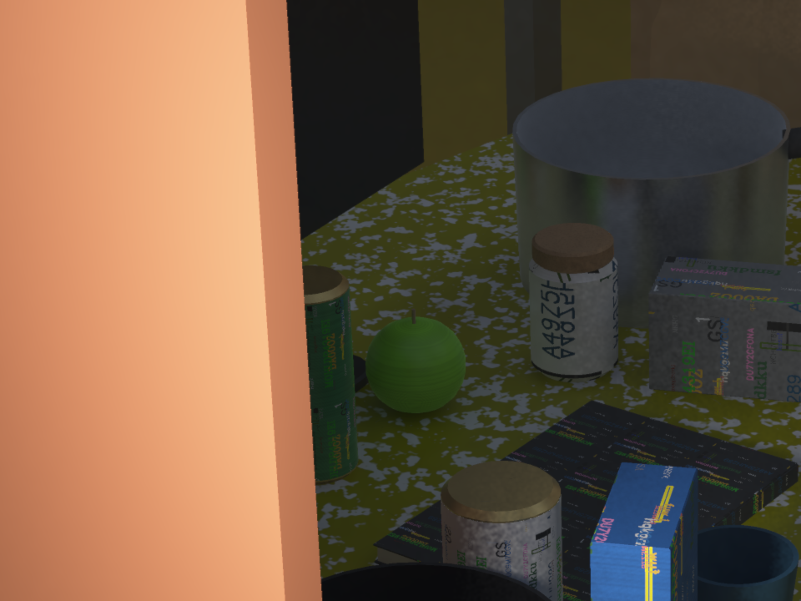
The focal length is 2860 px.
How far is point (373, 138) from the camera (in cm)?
205.4
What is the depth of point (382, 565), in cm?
154.5
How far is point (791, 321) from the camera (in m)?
1.884
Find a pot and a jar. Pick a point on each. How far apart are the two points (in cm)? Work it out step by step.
Pot: pixel (656, 147), depth ≈ 216.9 cm
Jar: pixel (573, 302), depth ≈ 191.7 cm
Offset in the image plane ≈ 14.1 cm
Depth offset = 216.9 − 191.7 = 25.2 cm
Distance = √(offset in the image plane² + depth offset²) = √(14.1² + 25.2²) = 28.9 cm
